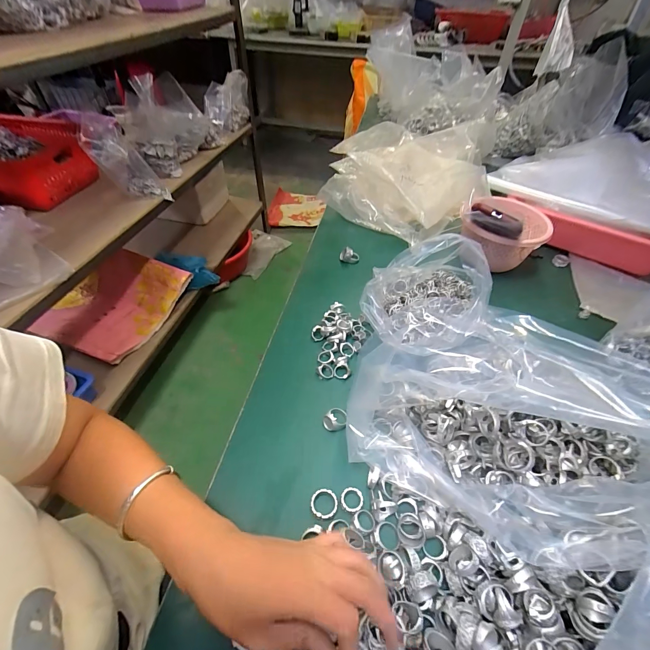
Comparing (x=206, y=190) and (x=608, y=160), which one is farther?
(x=206, y=190)

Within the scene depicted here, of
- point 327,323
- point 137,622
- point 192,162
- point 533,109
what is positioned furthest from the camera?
point 192,162

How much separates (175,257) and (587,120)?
51.82 inches

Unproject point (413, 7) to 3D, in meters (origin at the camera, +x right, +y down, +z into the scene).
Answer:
(0.458, -1.649, 1.697)

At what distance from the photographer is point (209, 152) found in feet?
3.979

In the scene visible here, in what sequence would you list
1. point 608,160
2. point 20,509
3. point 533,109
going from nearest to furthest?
point 20,509 → point 608,160 → point 533,109

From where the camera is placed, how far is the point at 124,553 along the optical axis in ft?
1.146

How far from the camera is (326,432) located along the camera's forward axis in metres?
0.386

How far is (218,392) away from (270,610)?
109.4cm

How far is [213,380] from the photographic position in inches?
49.29

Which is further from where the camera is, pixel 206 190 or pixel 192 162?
pixel 206 190

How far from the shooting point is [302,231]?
1.899 metres

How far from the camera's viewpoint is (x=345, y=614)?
0.667ft

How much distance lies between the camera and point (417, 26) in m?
1.766

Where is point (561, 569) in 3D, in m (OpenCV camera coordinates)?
(0.177, 0.183, 0.245)

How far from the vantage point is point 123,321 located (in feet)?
3.686

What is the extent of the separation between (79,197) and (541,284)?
1190 millimetres

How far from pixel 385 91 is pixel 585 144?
631 millimetres

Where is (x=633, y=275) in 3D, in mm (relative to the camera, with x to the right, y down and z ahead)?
(518, -82, 549)

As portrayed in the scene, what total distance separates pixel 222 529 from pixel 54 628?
0.102 meters

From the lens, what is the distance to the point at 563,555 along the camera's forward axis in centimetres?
24.8

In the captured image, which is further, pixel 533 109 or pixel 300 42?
pixel 300 42

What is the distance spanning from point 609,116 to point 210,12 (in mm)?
1121
